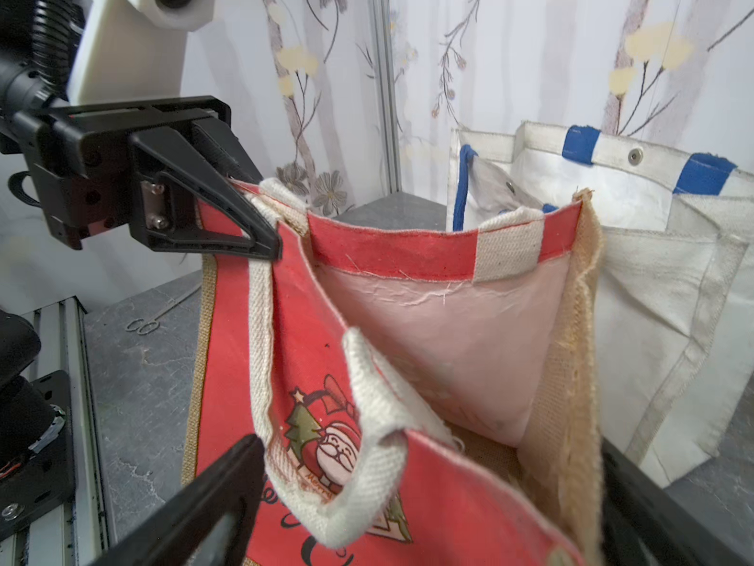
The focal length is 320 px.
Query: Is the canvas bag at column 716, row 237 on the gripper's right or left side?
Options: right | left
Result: right
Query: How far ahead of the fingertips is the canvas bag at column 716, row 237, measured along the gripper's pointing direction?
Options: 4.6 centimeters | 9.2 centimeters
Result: 9.2 centimeters
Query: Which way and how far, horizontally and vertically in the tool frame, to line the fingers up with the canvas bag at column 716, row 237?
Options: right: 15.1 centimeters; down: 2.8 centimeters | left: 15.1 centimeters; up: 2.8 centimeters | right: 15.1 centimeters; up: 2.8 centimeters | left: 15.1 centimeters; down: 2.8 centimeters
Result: right: 15.1 centimeters; up: 2.8 centimeters
